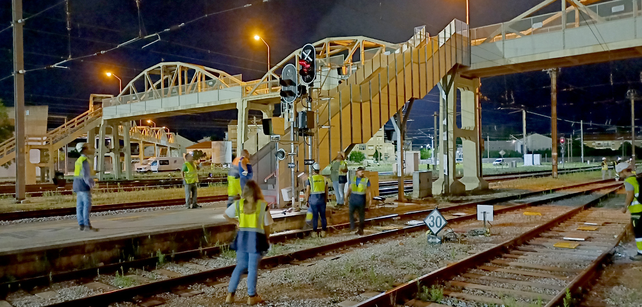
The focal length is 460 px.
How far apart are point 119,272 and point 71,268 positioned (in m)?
0.98

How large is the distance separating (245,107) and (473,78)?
1881cm

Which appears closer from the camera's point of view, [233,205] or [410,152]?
[233,205]

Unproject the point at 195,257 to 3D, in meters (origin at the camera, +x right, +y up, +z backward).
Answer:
(-2.54, -2.11, -9.31)

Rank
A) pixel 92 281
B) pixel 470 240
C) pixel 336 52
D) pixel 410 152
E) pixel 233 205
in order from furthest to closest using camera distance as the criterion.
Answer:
pixel 336 52 → pixel 410 152 → pixel 470 240 → pixel 92 281 → pixel 233 205

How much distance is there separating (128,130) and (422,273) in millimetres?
37853

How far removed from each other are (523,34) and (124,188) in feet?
68.0

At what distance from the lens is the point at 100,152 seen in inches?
1449

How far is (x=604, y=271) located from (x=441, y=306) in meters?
3.86

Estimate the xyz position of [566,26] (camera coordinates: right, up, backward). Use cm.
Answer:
(1001, 518, -1878)

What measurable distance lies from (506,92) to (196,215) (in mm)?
37619

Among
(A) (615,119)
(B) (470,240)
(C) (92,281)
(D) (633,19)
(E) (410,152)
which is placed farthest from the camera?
(A) (615,119)

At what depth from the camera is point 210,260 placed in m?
9.04

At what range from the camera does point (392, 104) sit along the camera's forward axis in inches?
707

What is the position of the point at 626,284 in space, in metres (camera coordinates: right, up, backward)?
(4.80, -2.07, -7.24)

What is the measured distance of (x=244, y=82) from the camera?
119ft

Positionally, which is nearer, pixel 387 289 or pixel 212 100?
pixel 387 289

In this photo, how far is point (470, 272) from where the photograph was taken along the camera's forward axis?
317 inches

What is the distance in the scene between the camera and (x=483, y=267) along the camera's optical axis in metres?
8.41

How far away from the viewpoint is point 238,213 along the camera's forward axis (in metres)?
6.11

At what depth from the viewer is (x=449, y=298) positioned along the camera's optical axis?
21.4 ft

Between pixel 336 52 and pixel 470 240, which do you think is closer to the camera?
pixel 470 240

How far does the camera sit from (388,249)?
990cm
